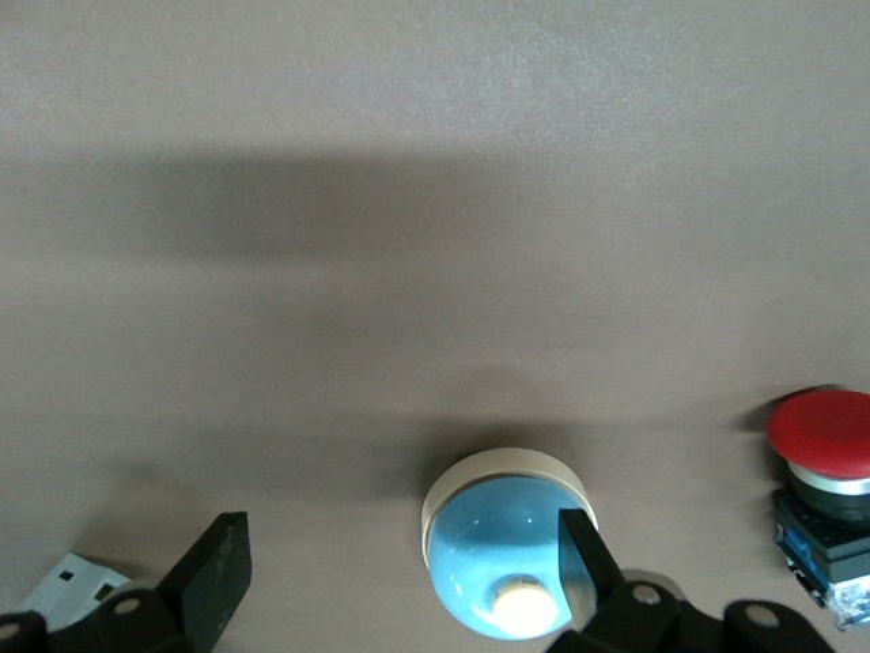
[request] How should the TCP move, along its own three axes, to reach the push-button at (823,433) (inches)? No need to be exact. Reply in plain English.
[reply] Your fingertips get to the push-button at (823,433) if you move the hand 5 inches to the right, 1 inch up and 0 inches back.
